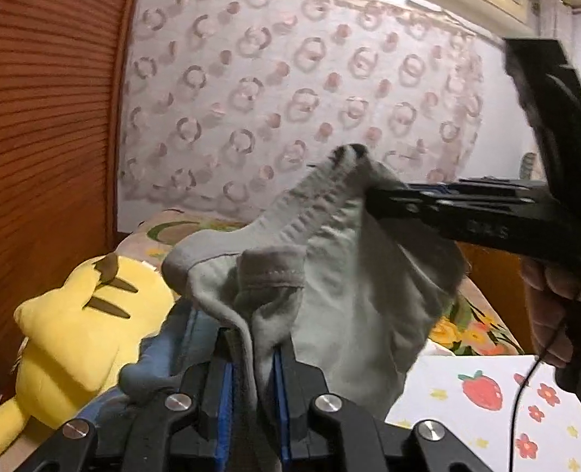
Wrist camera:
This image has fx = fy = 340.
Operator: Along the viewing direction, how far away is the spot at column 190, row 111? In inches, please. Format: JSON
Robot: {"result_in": 73.8}
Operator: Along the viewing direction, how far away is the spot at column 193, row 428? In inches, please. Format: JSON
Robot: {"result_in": 2.7}
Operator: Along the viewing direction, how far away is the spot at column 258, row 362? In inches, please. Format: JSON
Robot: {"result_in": 4.0}
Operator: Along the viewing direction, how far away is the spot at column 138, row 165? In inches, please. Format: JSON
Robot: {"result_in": 77.6}
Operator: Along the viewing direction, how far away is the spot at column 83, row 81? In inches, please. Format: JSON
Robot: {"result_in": 27.2}
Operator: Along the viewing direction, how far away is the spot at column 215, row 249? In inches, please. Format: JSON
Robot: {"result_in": 5.2}
